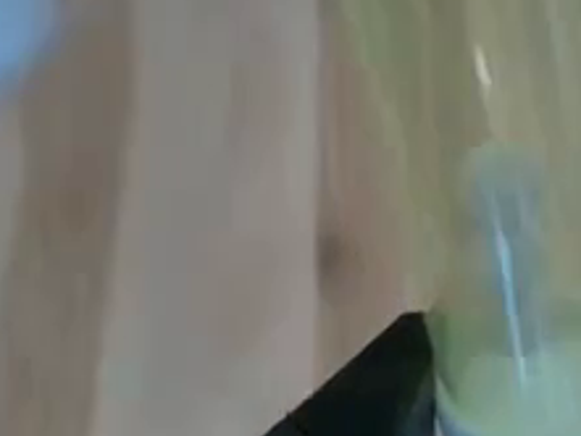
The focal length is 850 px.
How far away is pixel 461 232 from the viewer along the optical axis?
83 millimetres

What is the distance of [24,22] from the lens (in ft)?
1.41

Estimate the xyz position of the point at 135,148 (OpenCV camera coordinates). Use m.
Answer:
(-0.070, -0.033, 0.417)

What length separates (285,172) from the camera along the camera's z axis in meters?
0.40

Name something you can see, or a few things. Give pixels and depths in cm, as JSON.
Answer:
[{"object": "yellow-green bottle", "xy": [503, 122], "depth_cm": 7.7}]

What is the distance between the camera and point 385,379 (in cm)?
8.5

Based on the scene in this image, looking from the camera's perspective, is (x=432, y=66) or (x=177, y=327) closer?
(x=432, y=66)

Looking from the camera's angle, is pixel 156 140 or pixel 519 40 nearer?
pixel 519 40

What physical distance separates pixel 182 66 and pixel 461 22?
375mm

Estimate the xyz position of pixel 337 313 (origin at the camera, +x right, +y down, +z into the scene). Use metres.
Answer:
(0.021, 0.040, 0.362)

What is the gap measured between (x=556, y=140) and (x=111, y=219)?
337 mm

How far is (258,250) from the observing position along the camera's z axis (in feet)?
1.25

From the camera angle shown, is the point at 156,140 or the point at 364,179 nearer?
the point at 364,179

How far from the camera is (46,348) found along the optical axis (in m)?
0.37

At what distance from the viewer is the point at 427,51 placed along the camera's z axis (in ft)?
0.25

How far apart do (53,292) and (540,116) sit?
333mm

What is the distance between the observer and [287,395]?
34.7 centimetres

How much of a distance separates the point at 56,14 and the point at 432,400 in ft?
1.32
